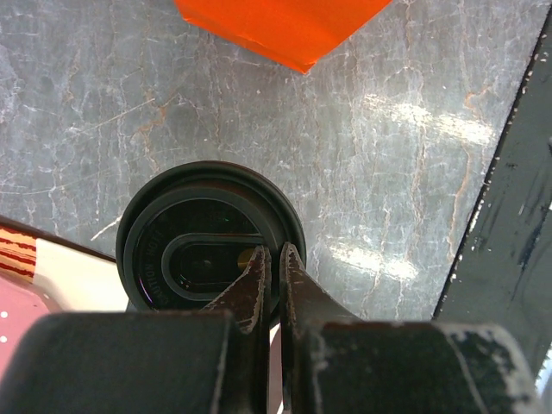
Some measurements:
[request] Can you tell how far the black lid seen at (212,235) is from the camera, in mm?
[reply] About 144 millimetres from the camera.
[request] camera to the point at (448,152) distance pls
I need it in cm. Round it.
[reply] The depth is 30 centimetres.
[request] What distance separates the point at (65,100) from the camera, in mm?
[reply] About 298 millimetres from the camera.
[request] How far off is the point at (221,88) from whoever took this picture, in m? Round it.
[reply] That's 0.30 metres.
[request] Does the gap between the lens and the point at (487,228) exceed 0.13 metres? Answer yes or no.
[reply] Yes.
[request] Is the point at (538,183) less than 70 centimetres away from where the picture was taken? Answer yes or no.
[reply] Yes.
